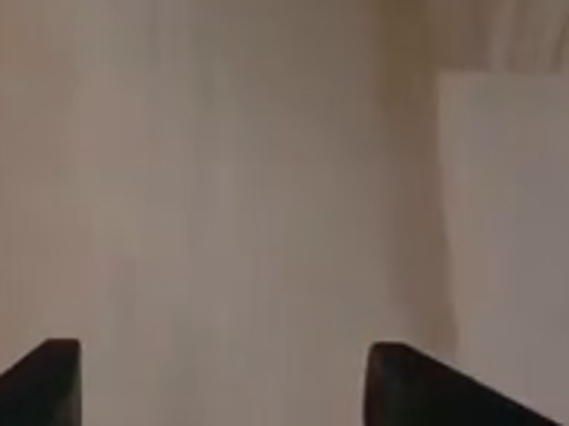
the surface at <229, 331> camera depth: 227 millimeters
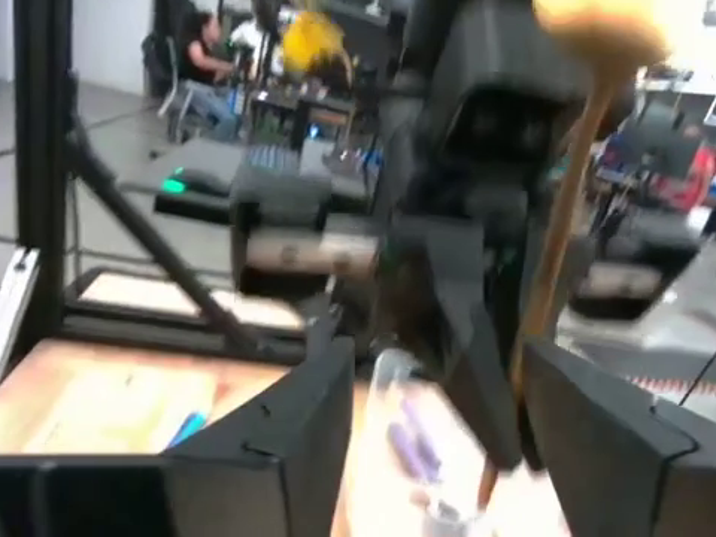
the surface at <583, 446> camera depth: 76 millimeters
